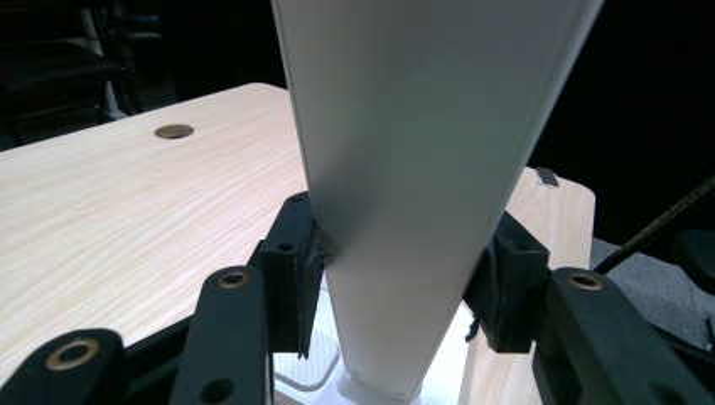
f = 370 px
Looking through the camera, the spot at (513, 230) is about 85 millimetres away.
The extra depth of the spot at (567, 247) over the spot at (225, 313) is 317 millimetres.
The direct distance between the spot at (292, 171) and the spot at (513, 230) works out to 382 millimetres.
